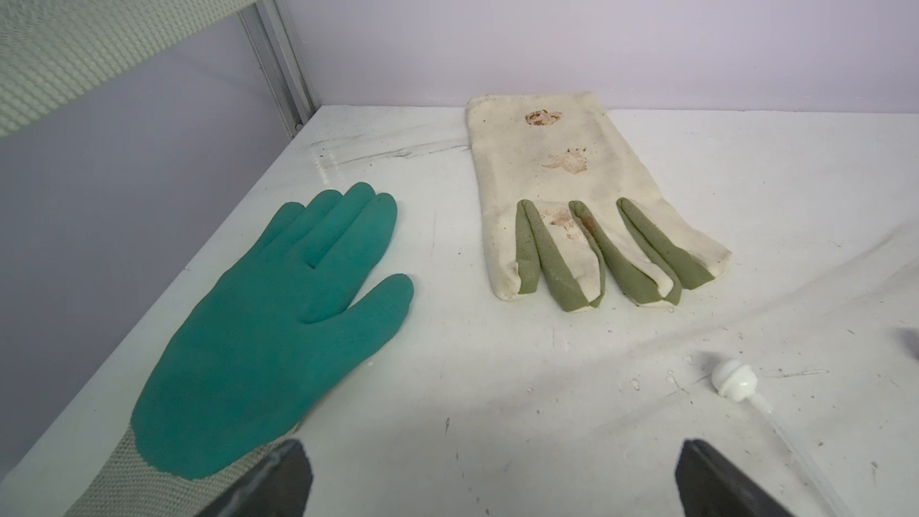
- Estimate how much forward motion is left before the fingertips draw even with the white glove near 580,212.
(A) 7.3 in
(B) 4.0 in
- (A)
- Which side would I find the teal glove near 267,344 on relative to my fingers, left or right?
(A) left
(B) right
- (A)
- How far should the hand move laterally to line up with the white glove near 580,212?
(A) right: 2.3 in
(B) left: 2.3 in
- (A)
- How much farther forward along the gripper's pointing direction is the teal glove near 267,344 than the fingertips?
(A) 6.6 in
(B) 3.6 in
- (B)
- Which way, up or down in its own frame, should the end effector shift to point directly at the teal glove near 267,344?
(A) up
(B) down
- (B)
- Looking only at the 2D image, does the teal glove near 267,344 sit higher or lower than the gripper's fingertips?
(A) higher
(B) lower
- (A)
